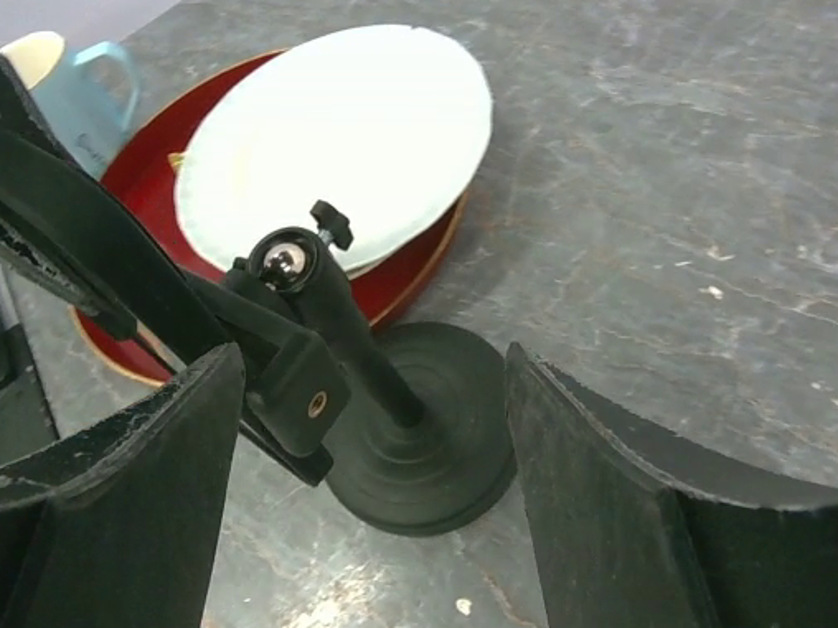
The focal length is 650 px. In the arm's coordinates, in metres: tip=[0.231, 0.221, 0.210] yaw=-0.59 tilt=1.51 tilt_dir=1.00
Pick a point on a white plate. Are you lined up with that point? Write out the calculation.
White plate: pixel (368, 121)
Going straight down, the gripper lands at: (493, 555)
Offset right in the picture ≈ -0.048 m
Offset up in the picture ≈ 0.273 m
Picture right, in the arm's axes = (cos(yaw), sin(yaw)) = (cos(-0.59), sin(-0.59)) = (0.831, -0.556)
Picture up, in the arm's axes = (-sin(yaw), cos(yaw)) = (0.556, 0.831)
Move = offset right · picture right + offset up · picture up = -0.048 · (0.831, -0.556) + 0.273 · (0.556, 0.831) = (0.112, 0.254) m
New position = tip + move = (0.231, 0.221) + (0.112, 0.254) = (0.343, 0.475) m
Distance to move = √(0.112² + 0.254²) = 0.278 m
Lined up (within 0.02 m)? 0.278 ≥ 0.02, so no
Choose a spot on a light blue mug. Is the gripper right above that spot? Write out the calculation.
Light blue mug: pixel (93, 126)
Going straight down, the gripper lands at: (493, 555)
Offset right in the picture ≈ -0.264 m
Offset up in the picture ≈ 0.318 m
Picture right, in the arm's axes = (cos(yaw), sin(yaw)) = (cos(-0.59), sin(-0.59)) = (0.831, -0.556)
Picture up, in the arm's axes = (-sin(yaw), cos(yaw)) = (0.556, 0.831)
Move = offset right · picture right + offset up · picture up = -0.264 · (0.831, -0.556) + 0.318 · (0.556, 0.831) = (-0.043, 0.411) m
New position = tip + move = (0.231, 0.221) + (-0.043, 0.411) = (0.188, 0.632) m
Distance to move = √((-0.043)² + 0.411²) = 0.413 m
Lined up (within 0.02 m)? 0.413 ≥ 0.02, so no
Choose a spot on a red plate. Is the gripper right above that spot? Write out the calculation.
Red plate: pixel (141, 178)
Going straight down, the gripper lands at: (493, 555)
Offset right in the picture ≈ -0.251 m
Offset up in the picture ≈ 0.305 m
Picture right, in the arm's axes = (cos(yaw), sin(yaw)) = (cos(-0.59), sin(-0.59)) = (0.831, -0.556)
Picture up, in the arm's axes = (-sin(yaw), cos(yaw)) = (0.556, 0.831)
Move = offset right · picture right + offset up · picture up = -0.251 · (0.831, -0.556) + 0.305 · (0.556, 0.831) = (-0.039, 0.393) m
New position = tip + move = (0.231, 0.221) + (-0.039, 0.393) = (0.192, 0.614) m
Distance to move = √((-0.039)² + 0.393²) = 0.395 m
Lined up (within 0.02 m)? 0.395 ≥ 0.02, so no
